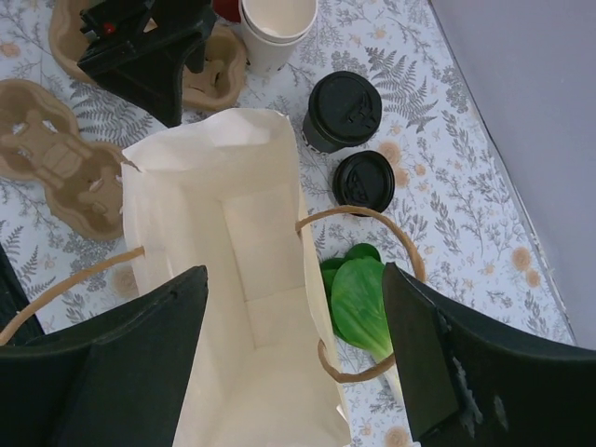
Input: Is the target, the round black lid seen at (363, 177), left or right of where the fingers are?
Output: It's right for the round black lid seen at (363, 177).
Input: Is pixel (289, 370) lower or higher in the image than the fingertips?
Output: Pixel (289, 370) is lower in the image.
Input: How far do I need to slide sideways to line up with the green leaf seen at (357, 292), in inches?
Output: Something like 3.0 inches right.
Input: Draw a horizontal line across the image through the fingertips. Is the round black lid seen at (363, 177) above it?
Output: Yes.
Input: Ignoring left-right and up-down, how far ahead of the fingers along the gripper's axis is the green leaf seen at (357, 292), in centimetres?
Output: I'd say 15.4 centimetres.
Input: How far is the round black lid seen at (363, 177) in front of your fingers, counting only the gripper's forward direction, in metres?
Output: 0.309 metres from the fingertips.
